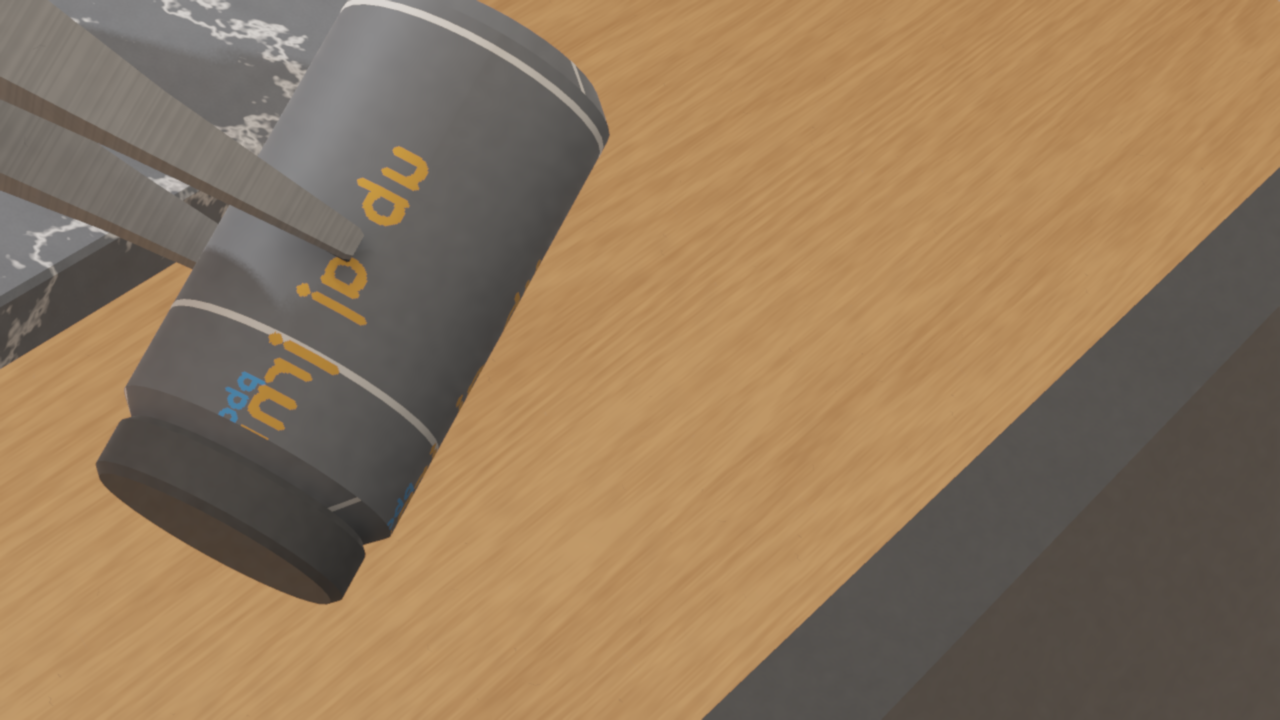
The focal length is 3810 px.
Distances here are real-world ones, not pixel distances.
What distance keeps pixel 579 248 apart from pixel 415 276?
7.000 feet

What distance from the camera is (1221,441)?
29.01 inches

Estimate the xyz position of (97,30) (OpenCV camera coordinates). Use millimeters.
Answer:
(-175, -106, 1230)

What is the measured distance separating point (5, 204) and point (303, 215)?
322 mm

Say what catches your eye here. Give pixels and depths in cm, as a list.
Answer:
- jar (375, 345): 84.2 cm

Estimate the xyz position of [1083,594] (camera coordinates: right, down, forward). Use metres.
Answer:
(0.080, 0.042, 0.683)

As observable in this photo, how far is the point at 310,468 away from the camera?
836 mm

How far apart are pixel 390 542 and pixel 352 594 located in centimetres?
7.0

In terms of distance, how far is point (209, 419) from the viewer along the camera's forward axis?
2.742ft

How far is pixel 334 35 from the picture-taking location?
0.87 metres

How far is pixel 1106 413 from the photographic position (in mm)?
667

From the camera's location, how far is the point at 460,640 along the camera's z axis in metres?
2.53

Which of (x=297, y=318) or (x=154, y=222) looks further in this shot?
(x=154, y=222)

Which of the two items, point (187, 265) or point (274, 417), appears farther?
point (187, 265)

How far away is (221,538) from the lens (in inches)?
33.65

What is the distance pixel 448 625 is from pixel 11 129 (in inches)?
65.14

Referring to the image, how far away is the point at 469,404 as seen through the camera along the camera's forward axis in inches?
108.71
